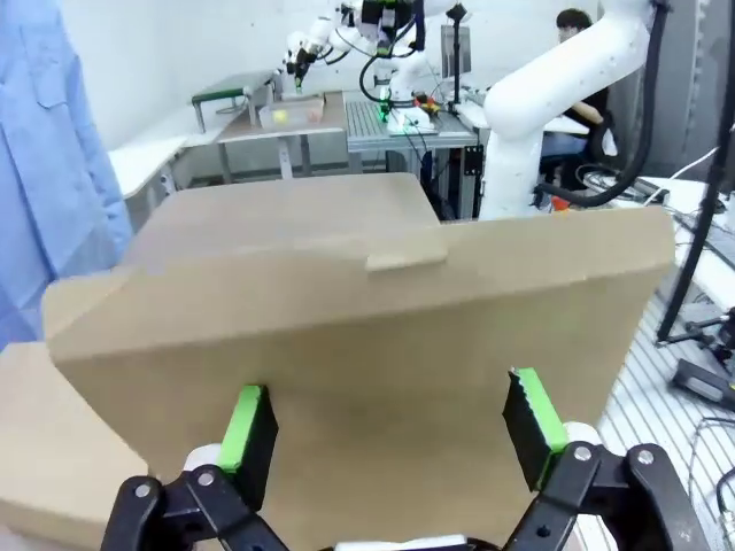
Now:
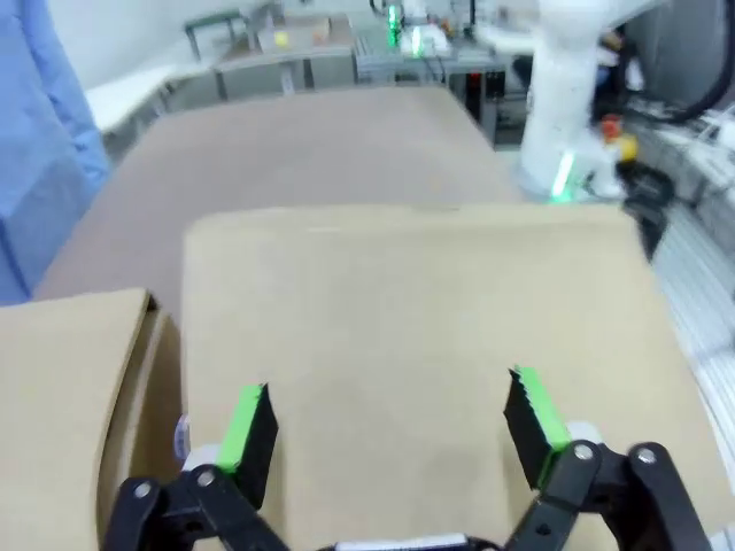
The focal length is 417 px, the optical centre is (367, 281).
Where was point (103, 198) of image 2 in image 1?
[131, 260]
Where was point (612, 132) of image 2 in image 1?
[560, 205]
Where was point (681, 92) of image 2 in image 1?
[659, 152]
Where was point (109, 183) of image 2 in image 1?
[134, 248]
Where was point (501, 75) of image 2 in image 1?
[480, 148]
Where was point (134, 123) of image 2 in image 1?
[147, 189]
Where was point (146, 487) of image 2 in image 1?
on the gripper
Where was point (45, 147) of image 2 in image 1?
[85, 215]
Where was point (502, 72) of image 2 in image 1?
[481, 146]
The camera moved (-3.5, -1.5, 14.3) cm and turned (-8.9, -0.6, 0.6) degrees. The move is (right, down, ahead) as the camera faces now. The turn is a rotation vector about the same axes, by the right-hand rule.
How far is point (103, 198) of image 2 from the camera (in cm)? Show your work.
Match in image 1: (131, 260)
Lens distortion: too large to triangulate
Estimated depth: about 51.5 cm
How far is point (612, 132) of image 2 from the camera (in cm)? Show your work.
Match in image 1: (560, 205)
Lens distortion: too large to triangulate
Estimated depth: about 71.5 cm
